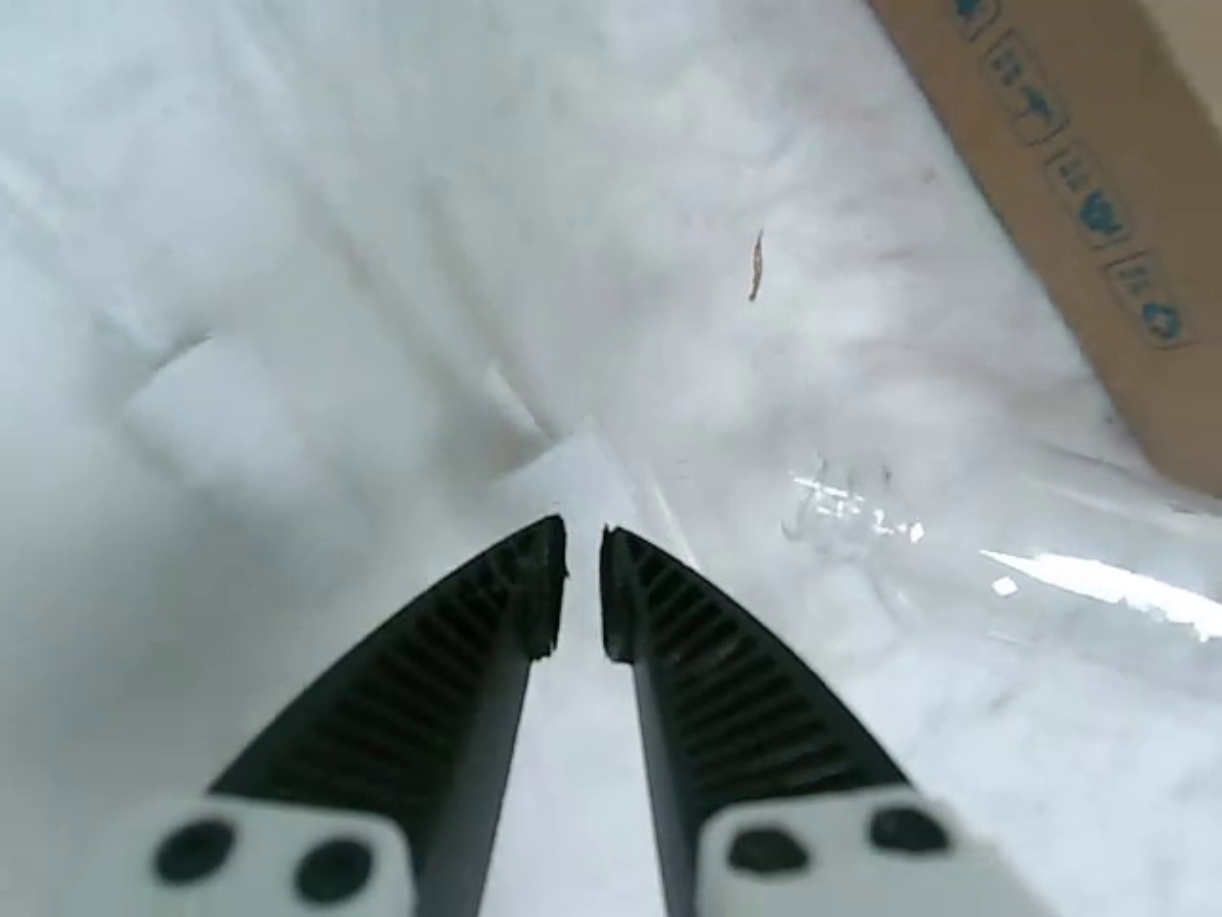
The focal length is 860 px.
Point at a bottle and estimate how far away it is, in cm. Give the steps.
Pixel: (1045, 549)
Edges: (996, 637), (1040, 448)
Apparent size = √((1040 − 996)² + (637 − 448)²) = 194 px
Physical size ≈ 4.2 cm
Depth = focal length × physical size / apparent size = 860 × 4.2 / 194 = 18.6 cm
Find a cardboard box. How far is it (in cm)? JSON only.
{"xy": [1079, 106], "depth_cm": 14.7}
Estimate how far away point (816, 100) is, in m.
0.19
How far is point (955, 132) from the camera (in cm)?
18.3
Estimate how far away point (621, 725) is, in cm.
17.4
